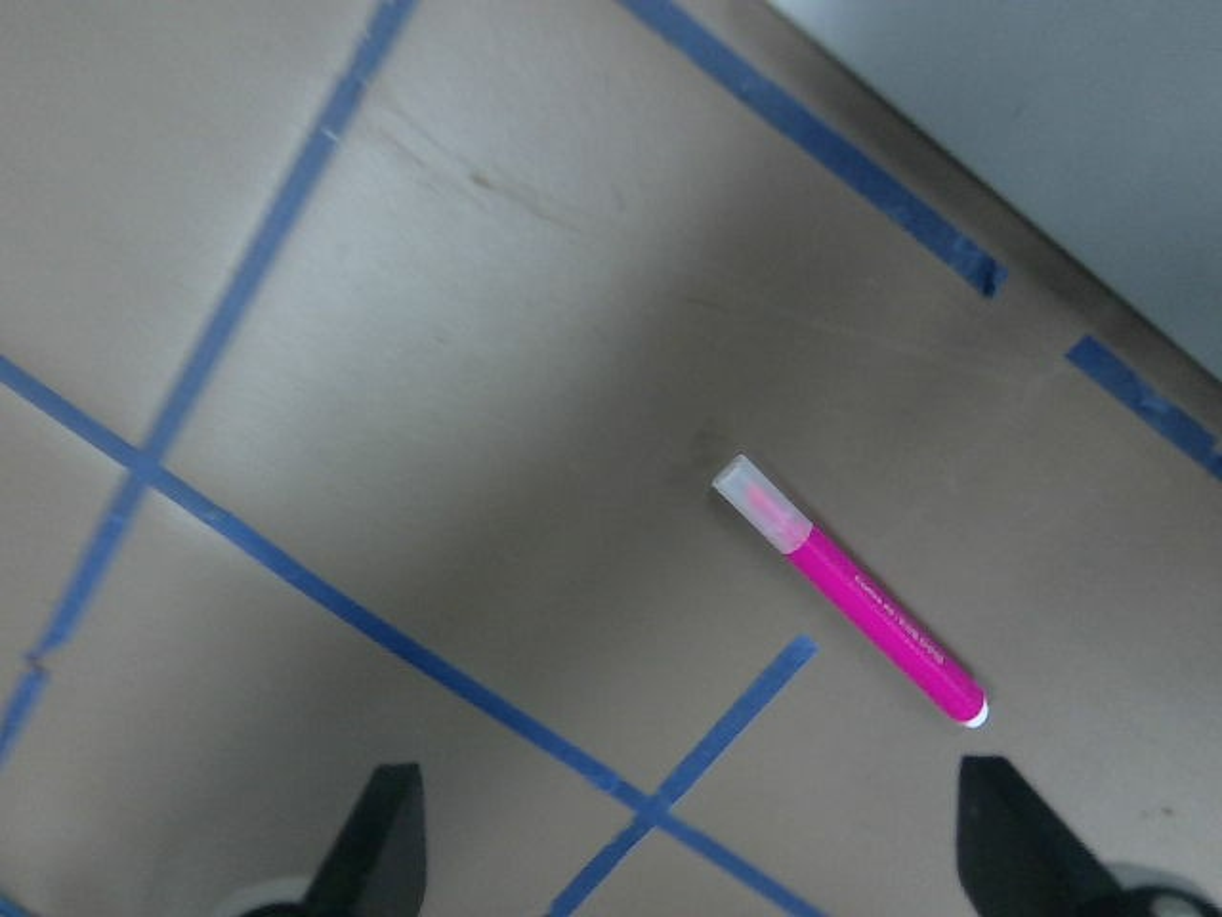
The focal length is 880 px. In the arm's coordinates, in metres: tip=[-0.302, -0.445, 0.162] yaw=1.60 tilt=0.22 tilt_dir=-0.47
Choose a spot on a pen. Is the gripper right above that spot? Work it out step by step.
Pen: at (856, 614)
Going straight down, the gripper lands at: (700, 485)
Offset right in the image ≈ 0.057 m
Offset up in the image ≈ -0.045 m
Image right, in the arm's axes = (cos(yaw), sin(yaw)) = (cos(1.60), sin(1.60)) = (-0.029, 1.000)
Image up, in the arm's axes = (-sin(yaw), cos(yaw)) = (-1.000, -0.029)
Move = offset right × image right + offset up × image up = 0.057 × (-0.029, 1.000) + (-0.045) × (-1.000, -0.029) = (0.043, 0.058) m
Goal = tip + move = (-0.302, -0.445) + (0.043, 0.058) = (-0.259, -0.387) m
Distance to move = √(0.043² + 0.058²) = 0.072 m
Lined up (within 0.02 m)? 0.072 ≥ 0.02, so no
